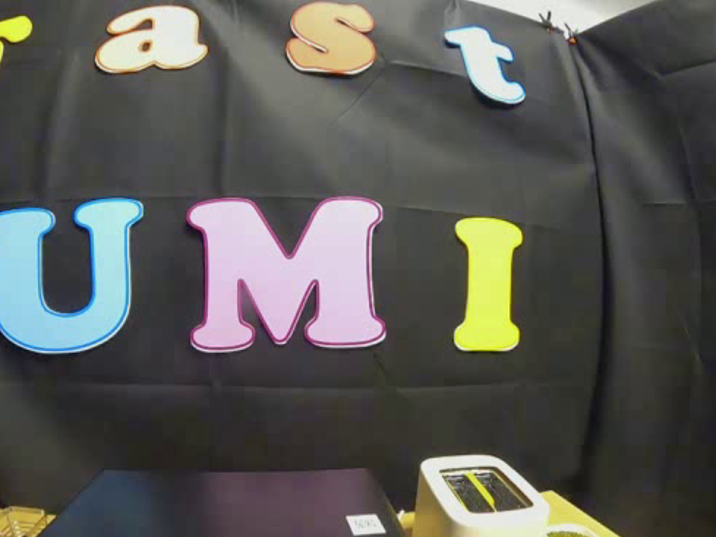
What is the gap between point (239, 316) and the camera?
82.7 cm

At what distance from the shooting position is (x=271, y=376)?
32.39 inches

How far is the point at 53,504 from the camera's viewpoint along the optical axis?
65.1 cm

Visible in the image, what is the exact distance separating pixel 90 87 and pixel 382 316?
79.5 centimetres

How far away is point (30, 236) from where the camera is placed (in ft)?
2.41

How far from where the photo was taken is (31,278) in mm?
725

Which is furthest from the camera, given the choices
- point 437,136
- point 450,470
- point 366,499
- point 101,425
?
point 437,136

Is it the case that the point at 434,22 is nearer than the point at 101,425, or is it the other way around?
the point at 101,425

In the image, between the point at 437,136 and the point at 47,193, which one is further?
the point at 437,136

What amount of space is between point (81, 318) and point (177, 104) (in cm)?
50.7

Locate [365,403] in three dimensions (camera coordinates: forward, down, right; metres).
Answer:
(0.860, 0.285, 0.018)

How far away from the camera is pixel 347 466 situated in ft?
2.71

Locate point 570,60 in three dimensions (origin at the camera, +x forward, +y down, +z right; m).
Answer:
(1.185, -0.728, 0.637)

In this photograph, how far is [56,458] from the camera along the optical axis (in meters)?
0.68

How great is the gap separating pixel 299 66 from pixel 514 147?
523 millimetres

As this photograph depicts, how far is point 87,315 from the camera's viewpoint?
74.8cm

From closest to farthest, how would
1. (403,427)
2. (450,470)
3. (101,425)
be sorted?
(450,470), (101,425), (403,427)

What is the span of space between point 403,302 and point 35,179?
75.7 centimetres

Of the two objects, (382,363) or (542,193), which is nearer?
(382,363)

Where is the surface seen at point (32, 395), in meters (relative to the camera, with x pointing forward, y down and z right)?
(0.688, 0.240, -0.581)

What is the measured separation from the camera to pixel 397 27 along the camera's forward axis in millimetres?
1049

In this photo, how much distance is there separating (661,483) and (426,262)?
2.670 feet

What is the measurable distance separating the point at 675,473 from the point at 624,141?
0.93 m
